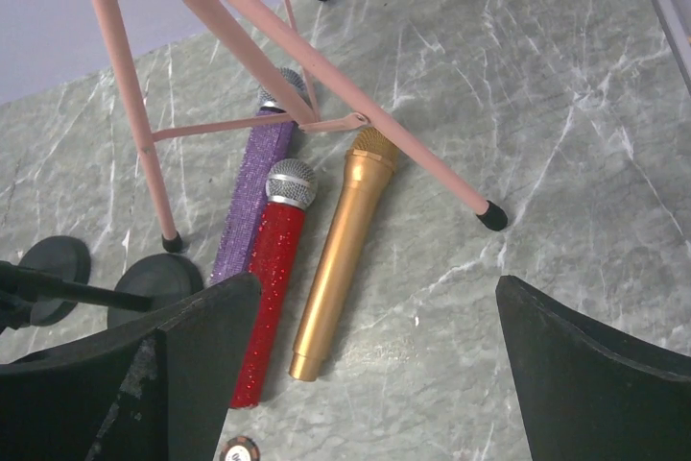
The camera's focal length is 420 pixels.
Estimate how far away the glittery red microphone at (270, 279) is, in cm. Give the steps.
Real span ≈ 22.4 cm
Edges: (243, 407), (297, 160)
Apparent span = √((297 - 243)² + (407 - 160)²) = 253 px
Distance = focal length · real span / apparent span = 420 · 22.4 / 253 = 37.2 cm
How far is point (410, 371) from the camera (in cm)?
35.0
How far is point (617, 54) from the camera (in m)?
0.381
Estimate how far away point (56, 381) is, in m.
0.060
